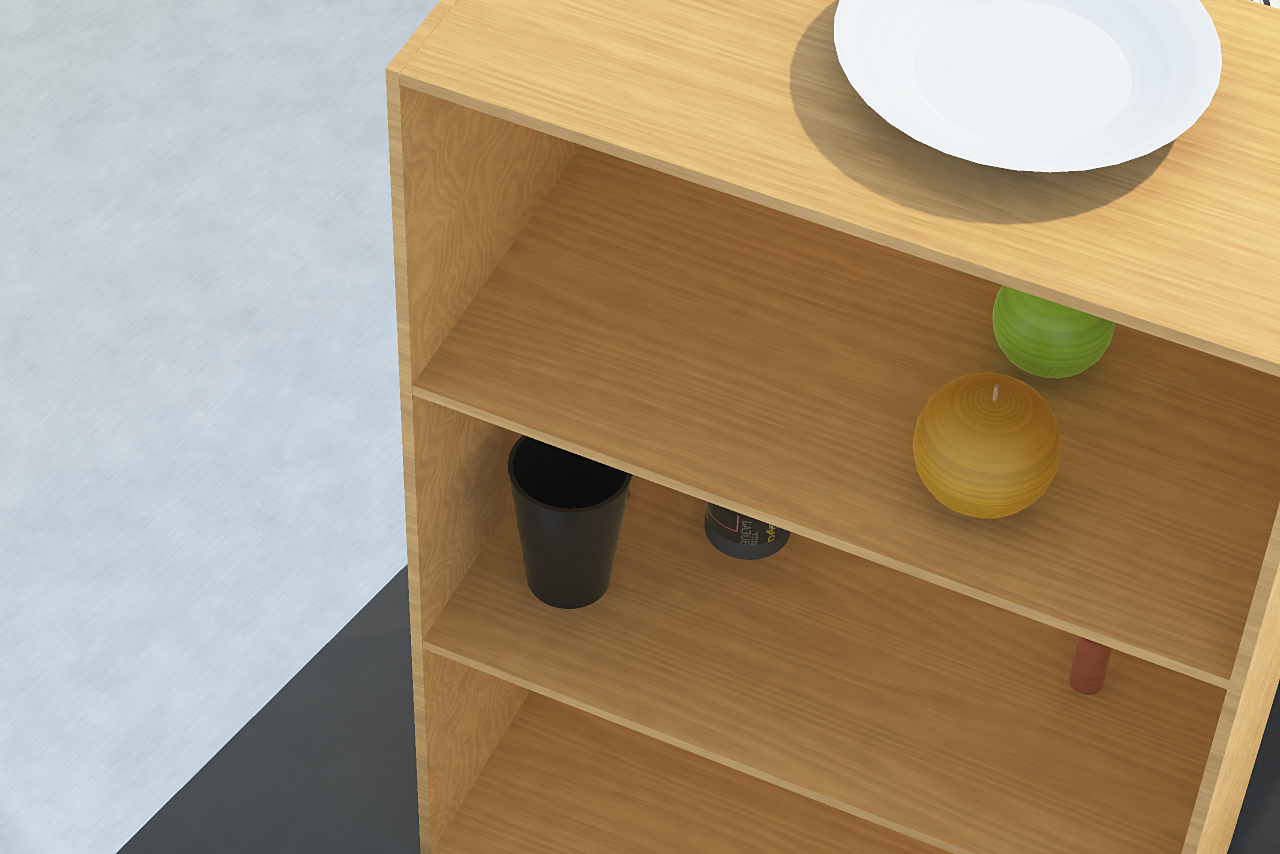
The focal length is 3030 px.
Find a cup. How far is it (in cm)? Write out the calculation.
Position in the image: (562, 536)
Edges: (516, 516), (618, 537)
Size in the image = sqrt((618 - 516)^2 + (537 - 516)^2) = 104 px
Actual size: about 6.5 cm
Distance = focal length * actual size / size in the image = 3030 * 6.5 / 104 = 189.4 cm
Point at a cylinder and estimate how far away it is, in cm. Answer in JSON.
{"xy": [1089, 666], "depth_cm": 184.1}
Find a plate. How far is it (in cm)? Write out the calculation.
Position in the image: (1033, 75)
Edges: (853, 86), (1217, 86)
Size in the image = 1217 - 853 = 364 px
Actual size: about 18.2 cm
Distance = focal length * actual size / size in the image = 3030 * 18.2 / 364 = 151.5 cm
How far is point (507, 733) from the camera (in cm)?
211.5
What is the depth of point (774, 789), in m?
2.089
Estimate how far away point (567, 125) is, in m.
1.511
